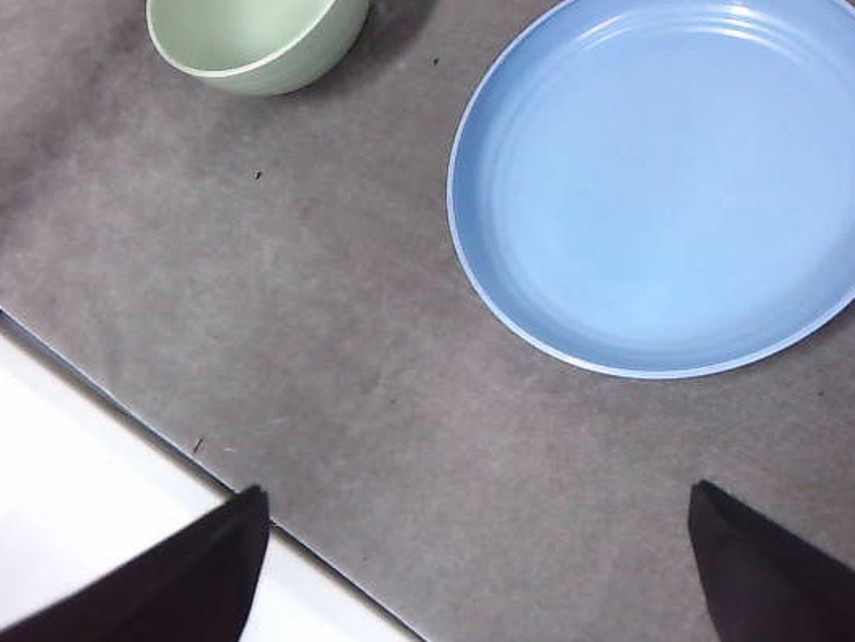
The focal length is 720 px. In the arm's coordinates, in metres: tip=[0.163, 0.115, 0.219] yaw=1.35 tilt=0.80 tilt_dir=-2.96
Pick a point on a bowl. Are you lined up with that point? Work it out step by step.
Bowl: pixel (261, 16)
Spot straight below the gripper: (656, 564)
Error right in the picture ≈ -0.218 m
Error up in the picture ≈ 0.327 m
Picture right, in the arm's axes = (cos(yaw), sin(yaw)) = (cos(1.35), sin(1.35)) = (0.219, 0.976)
Picture up, in the arm's axes = (-sin(yaw), cos(yaw)) = (-0.976, 0.219)
Move = error right · picture right + error up · picture up = -0.218 · (0.219, 0.976) + 0.327 · (-0.976, 0.219) = (-0.367, -0.141) m
Goal = tip + move = (0.163, 0.115) + (-0.367, -0.141) = (-0.204, -0.026) m
Distance to move = √((-0.367)² + (-0.141)²) = 0.393 m
Lined up (within 0.02 m)? 0.393 ≥ 0.02, so no
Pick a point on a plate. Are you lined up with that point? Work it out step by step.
Plate: pixel (683, 168)
Spot straight below the gripper: (656, 564)
Error right in the picture ≈ 0.027 m
Error up in the picture ≈ 0.173 m
Picture right, in the arm's axes = (cos(yaw), sin(yaw)) = (cos(1.35), sin(1.35)) = (0.219, 0.976)
Picture up, in the arm's axes = (-sin(yaw), cos(yaw)) = (-0.976, 0.219)
Move = error right · picture right + error up · picture up = 0.027 · (0.219, 0.976) + 0.173 · (-0.976, 0.219) = (-0.163, 0.064) m
Goal = tip + move = (0.163, 0.115) + (-0.163, 0.064) = (0.000, 0.179) m
Distance to move = √((-0.163)² + 0.064²) = 0.175 m
Lined up (within 0.02 m)? 0.175 ≥ 0.02, so no
